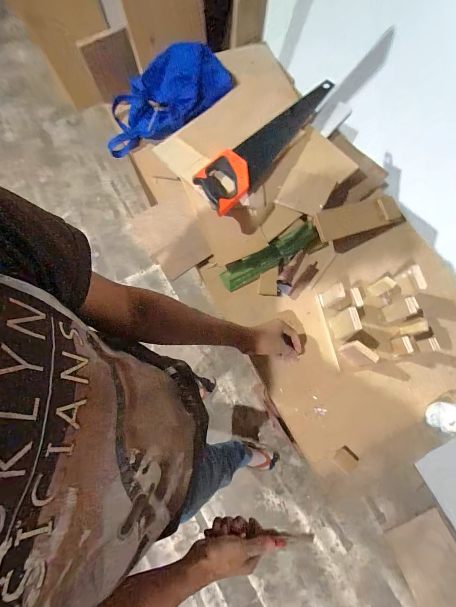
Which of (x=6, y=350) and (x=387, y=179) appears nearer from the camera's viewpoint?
(x=6, y=350)

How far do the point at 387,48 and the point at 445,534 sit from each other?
69.98 inches

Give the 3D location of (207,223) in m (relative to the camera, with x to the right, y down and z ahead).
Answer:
(-0.047, -0.190, 0.657)

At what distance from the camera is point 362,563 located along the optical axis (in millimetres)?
1107

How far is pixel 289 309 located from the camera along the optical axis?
64.1 centimetres

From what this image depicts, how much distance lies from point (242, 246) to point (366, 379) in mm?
401

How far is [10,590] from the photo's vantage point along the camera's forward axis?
0.542 feet

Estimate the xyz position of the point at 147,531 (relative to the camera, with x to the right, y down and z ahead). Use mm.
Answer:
(-88, 248, 301)

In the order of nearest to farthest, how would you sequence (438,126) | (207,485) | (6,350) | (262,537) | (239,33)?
(6,350) → (262,537) → (207,485) → (239,33) → (438,126)

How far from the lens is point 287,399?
1.968ft

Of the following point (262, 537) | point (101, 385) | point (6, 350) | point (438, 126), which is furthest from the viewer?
point (438, 126)

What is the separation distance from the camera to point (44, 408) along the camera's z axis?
19.5 cm

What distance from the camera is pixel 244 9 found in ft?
2.34

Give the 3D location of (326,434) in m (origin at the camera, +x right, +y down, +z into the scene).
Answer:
(0.203, 0.271, 0.571)

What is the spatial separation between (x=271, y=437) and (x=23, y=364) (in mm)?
1245

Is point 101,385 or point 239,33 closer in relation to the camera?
point 101,385

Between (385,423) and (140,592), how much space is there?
50.5cm

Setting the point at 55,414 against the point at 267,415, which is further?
the point at 267,415

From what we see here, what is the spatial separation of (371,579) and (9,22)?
3001 millimetres

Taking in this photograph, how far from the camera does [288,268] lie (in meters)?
0.64

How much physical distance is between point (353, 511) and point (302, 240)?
1.16 m

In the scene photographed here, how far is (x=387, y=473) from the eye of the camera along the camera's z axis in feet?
3.69

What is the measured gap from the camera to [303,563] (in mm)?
1112
